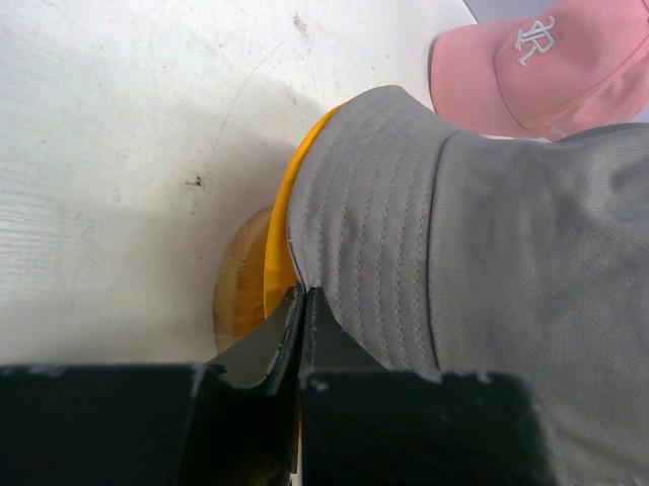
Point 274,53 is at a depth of 29.6 cm.
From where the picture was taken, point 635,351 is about 10.8 cm away.
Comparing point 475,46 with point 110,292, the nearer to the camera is point 110,292.
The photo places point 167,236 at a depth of 22.1 cm.
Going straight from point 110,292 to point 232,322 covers 6.5 cm.
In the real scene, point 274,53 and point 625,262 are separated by 26.6 cm, point to point.
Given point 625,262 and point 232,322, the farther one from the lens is point 232,322.
